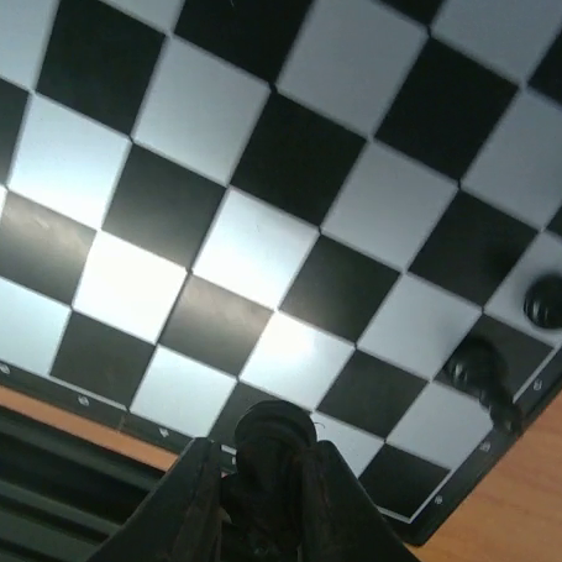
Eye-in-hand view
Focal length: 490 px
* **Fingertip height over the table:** 0.09 m
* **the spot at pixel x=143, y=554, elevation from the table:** 0.13 m
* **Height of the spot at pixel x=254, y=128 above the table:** 0.02 m
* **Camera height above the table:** 0.17 m
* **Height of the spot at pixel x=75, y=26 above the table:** 0.02 m
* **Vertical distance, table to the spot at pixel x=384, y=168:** 0.02 m
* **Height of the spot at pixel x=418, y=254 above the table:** 0.02 m
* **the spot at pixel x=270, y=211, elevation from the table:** 0.02 m
